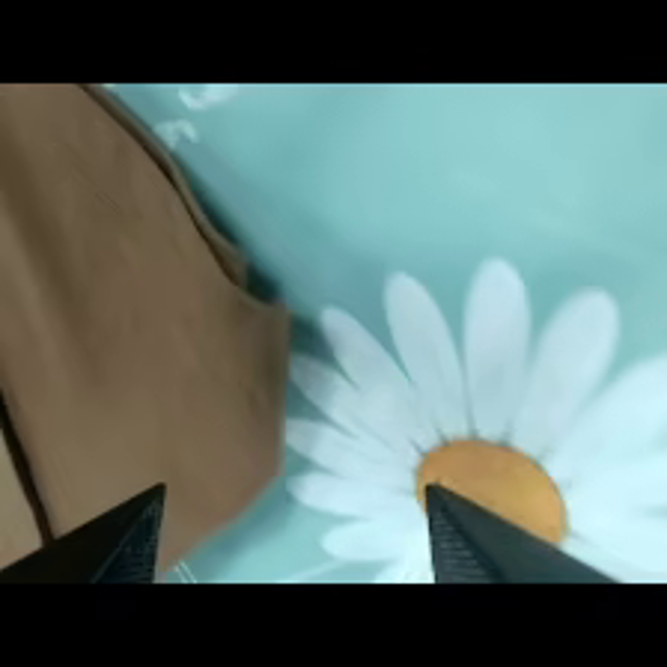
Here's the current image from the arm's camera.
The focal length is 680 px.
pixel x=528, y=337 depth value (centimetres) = 17
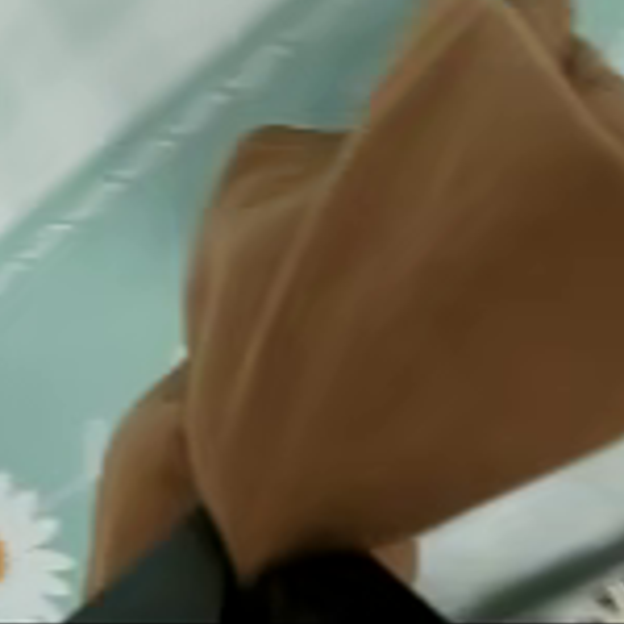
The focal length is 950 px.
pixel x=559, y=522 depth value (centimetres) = 50
